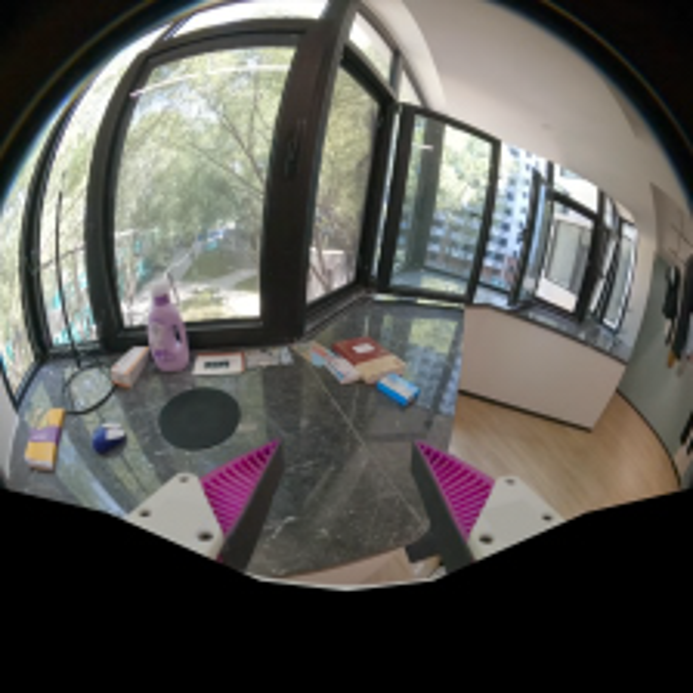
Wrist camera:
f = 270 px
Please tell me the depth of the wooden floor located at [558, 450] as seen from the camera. 164.9 cm
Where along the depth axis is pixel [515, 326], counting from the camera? 182.8 cm
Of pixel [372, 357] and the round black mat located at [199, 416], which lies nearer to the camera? the round black mat located at [199, 416]
